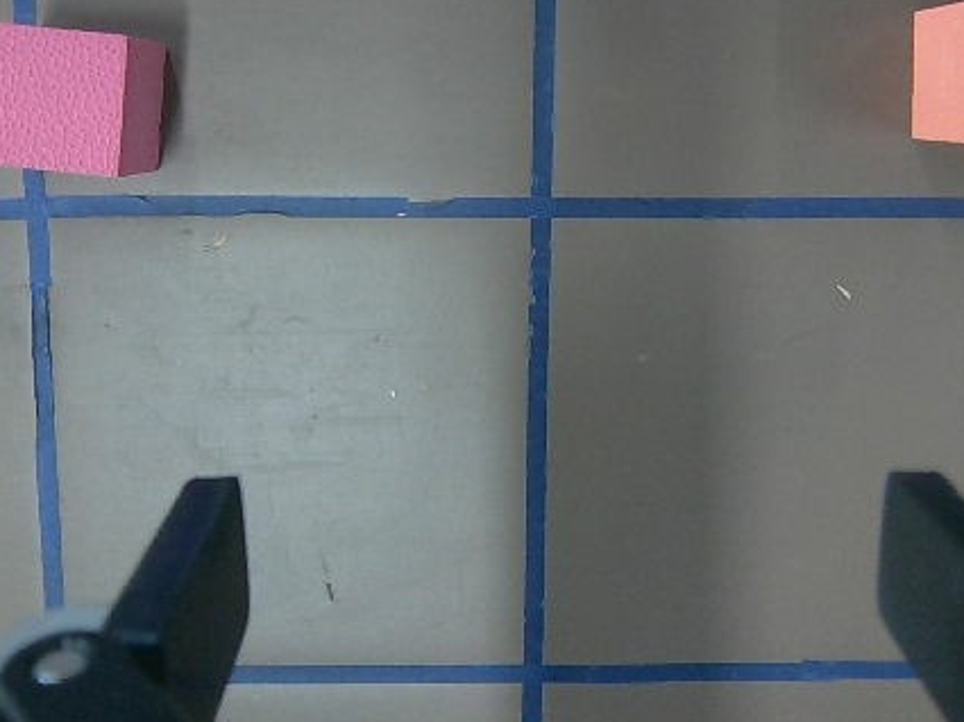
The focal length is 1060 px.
Which way would you flick the pinkish-red block at column 71, row 98, right or left from the camera's view, to shrink its gap to the orange block at column 962, row 98?
Answer:
Right
In image pixel coordinates, with x growing rightward, does the pinkish-red block at column 71, row 98 have a smaller x value than the orange block at column 962, row 98?
Answer:
Yes
